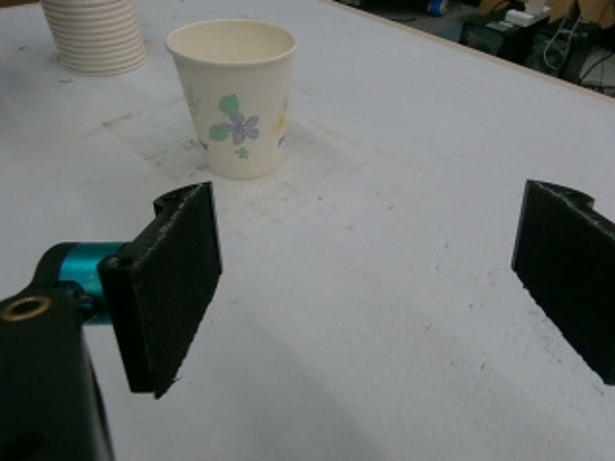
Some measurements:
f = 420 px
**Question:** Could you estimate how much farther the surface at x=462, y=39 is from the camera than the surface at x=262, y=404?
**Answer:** 142.8 cm

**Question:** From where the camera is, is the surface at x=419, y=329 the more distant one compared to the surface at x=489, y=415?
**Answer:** yes

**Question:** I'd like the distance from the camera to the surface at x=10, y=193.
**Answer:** 26.2 cm

